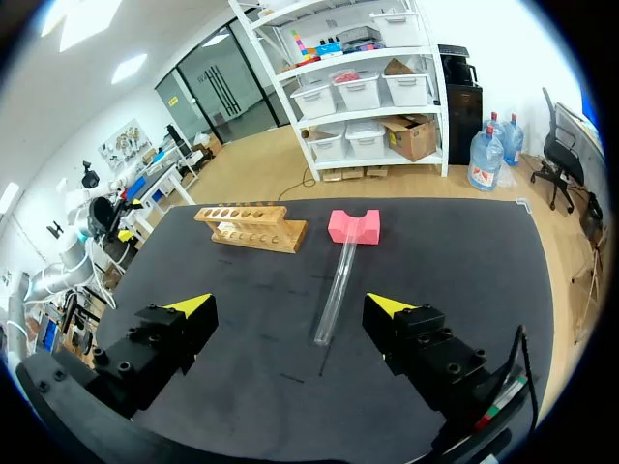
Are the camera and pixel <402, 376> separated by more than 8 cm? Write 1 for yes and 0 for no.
1
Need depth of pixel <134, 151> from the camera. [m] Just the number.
3.357
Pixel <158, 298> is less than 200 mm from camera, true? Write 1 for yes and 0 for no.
0
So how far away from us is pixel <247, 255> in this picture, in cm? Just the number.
40.8
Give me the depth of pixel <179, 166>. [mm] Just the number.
3502
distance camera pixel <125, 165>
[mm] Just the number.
3216
